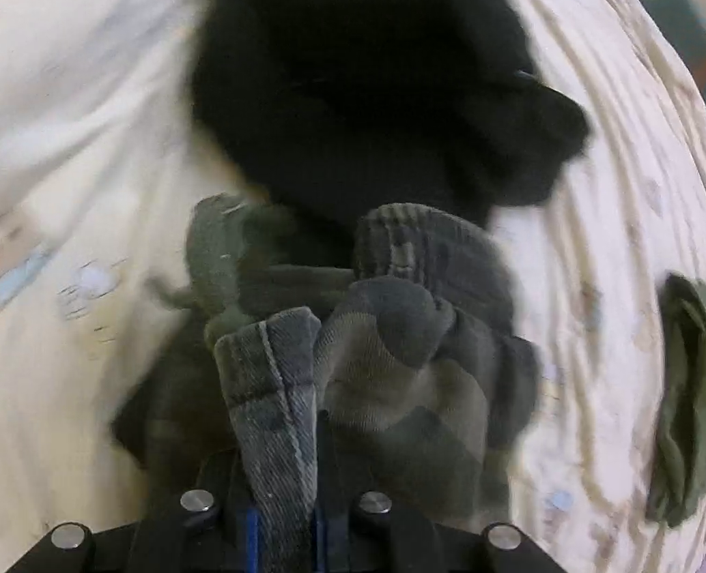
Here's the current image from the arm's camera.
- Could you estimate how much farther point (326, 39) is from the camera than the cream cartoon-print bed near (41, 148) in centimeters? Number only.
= 6.7
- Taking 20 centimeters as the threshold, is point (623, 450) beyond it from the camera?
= Yes.
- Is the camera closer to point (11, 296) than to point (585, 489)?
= Yes.
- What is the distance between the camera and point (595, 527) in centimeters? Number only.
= 35.3
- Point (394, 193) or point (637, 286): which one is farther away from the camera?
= point (637, 286)
